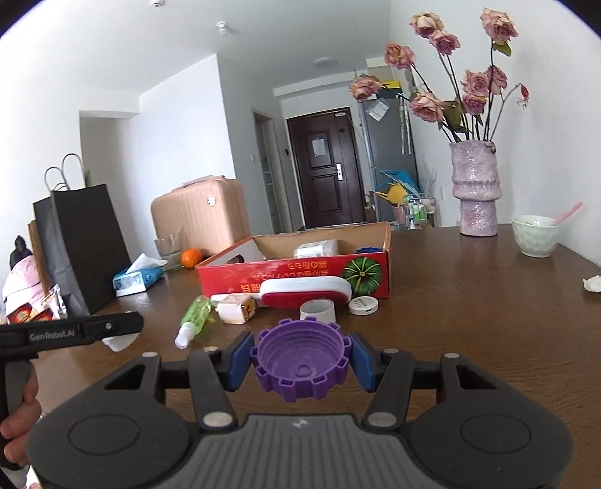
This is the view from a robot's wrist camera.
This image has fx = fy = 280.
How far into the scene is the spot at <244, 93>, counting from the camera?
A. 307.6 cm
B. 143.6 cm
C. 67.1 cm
A.

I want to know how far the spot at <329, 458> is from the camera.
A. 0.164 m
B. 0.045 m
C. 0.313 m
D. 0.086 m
B.

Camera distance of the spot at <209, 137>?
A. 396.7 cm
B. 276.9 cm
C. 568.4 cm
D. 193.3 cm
B.

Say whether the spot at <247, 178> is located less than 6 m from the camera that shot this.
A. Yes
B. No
A.

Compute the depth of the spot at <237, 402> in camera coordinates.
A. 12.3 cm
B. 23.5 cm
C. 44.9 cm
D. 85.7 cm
B.

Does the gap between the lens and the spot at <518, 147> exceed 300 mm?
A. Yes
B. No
A.

